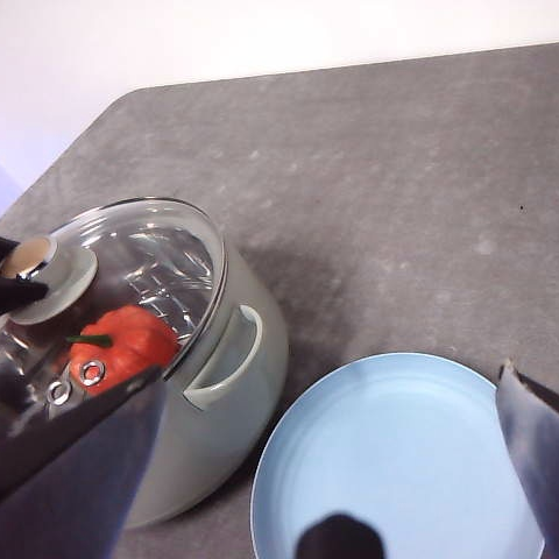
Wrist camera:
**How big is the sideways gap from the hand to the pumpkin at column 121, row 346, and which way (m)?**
left 0.158

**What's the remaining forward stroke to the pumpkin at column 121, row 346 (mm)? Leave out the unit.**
237

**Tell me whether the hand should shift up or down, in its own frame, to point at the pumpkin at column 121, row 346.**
down

